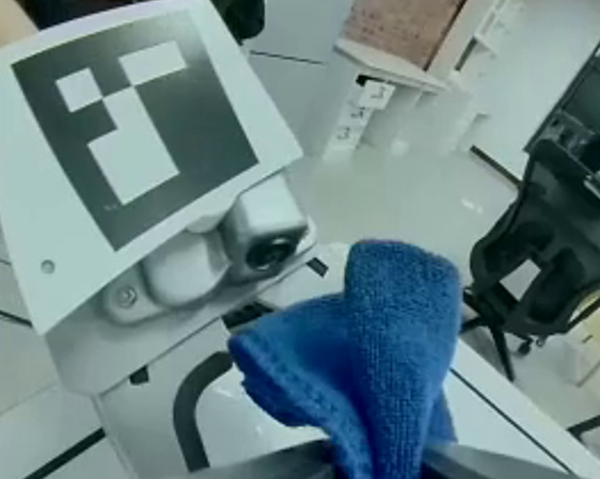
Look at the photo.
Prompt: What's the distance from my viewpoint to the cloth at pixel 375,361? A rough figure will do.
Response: Approximately 9 cm.

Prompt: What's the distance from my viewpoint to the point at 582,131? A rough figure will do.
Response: Approximately 327 cm.

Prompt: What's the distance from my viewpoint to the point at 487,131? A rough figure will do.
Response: Approximately 397 cm.

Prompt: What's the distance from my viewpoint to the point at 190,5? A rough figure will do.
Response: Approximately 11 cm.

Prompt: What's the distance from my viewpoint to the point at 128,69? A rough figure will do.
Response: Approximately 10 cm.

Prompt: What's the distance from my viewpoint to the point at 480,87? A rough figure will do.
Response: Approximately 385 cm.

